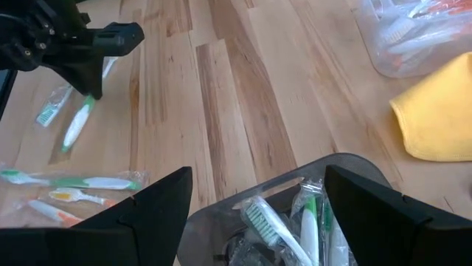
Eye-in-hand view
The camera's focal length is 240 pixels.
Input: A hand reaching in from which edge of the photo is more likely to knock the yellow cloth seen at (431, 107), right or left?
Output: right
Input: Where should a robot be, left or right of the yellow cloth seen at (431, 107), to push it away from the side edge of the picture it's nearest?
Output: right
